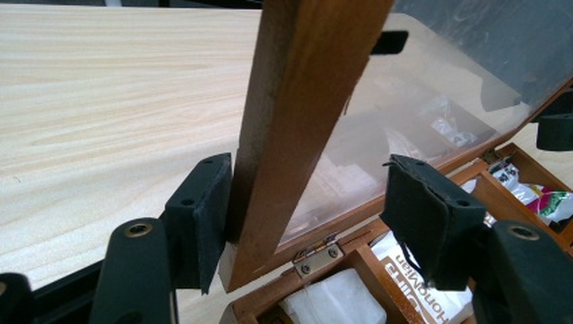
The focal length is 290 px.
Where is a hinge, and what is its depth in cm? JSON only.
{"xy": [323, 253], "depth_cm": 13.4}
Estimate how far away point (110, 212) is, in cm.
16.8
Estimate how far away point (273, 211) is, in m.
0.077
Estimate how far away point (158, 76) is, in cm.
25.4
